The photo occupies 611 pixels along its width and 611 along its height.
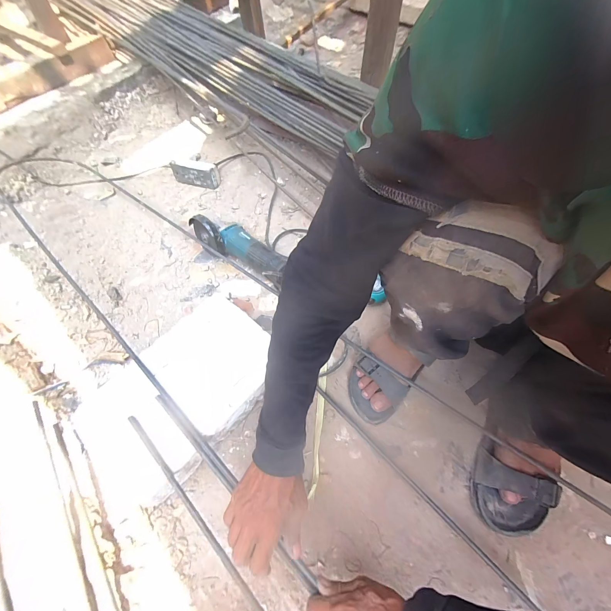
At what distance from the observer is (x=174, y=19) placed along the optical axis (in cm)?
102.4

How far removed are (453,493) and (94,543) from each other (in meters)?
0.571

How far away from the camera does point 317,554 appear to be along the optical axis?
42.9 cm

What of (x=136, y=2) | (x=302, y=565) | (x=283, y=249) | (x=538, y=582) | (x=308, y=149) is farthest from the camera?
(x=136, y=2)

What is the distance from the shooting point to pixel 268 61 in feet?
2.826

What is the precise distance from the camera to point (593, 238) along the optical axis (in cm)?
13.2

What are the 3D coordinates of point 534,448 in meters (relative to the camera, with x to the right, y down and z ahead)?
(0.361, 0.226, 0.432)

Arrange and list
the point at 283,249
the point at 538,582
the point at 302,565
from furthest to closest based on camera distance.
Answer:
the point at 283,249 > the point at 538,582 > the point at 302,565

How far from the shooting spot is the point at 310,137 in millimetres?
779

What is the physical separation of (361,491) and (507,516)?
0.735 ft

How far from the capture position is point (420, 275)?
0.190 meters

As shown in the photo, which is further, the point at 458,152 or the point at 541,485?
the point at 541,485

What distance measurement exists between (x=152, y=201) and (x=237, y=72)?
48.1 centimetres

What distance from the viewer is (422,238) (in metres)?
0.180

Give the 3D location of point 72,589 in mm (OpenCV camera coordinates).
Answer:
(-339, 415, 396)

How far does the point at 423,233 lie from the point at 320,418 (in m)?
0.430

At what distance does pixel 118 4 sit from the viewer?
1.093 m

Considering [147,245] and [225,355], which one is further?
[147,245]

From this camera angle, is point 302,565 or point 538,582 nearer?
point 302,565

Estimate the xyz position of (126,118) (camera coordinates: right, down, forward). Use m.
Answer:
(-0.660, -0.689, 1.021)

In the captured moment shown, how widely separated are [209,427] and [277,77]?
0.967m

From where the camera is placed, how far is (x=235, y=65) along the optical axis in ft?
2.861

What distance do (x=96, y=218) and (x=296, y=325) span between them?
2.712 feet
